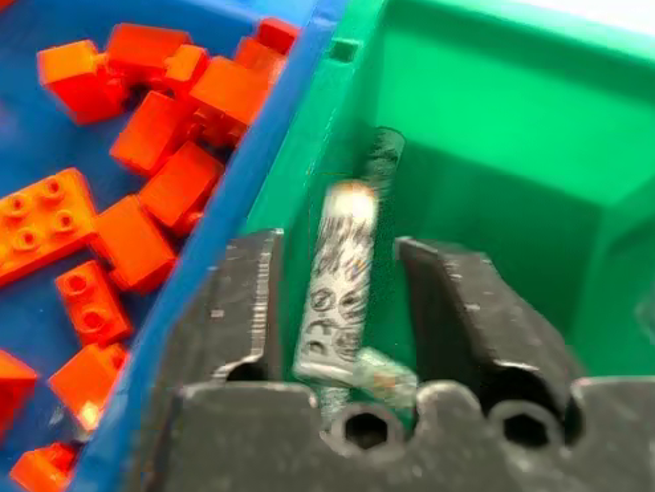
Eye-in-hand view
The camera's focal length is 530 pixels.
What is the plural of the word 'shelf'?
The plural of 'shelf' is 'shelves'.
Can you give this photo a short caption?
Gripper reaching into a sorting bin
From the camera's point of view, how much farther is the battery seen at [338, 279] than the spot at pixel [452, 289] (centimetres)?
8.1 cm
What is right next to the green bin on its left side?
A blue bin
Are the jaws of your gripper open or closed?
The jaws are open, with a gap between them.
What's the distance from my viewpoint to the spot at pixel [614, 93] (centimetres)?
16.9 cm
